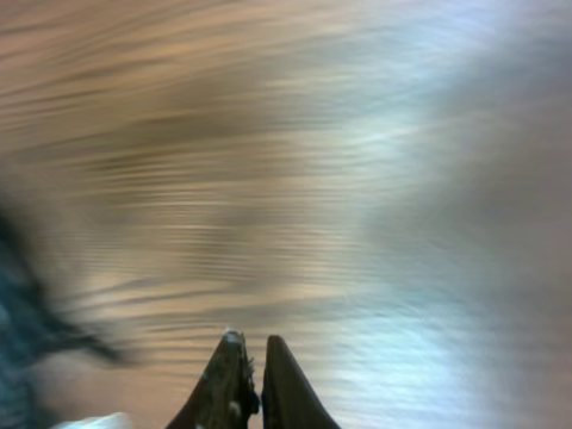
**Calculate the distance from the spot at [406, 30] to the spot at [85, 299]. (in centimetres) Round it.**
26 cm

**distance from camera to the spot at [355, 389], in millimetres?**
199 mm

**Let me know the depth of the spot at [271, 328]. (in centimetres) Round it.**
21 cm

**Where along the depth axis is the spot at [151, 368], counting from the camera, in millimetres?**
258 mm

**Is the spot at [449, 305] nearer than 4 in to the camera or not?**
no

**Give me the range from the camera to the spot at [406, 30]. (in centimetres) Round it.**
15 cm

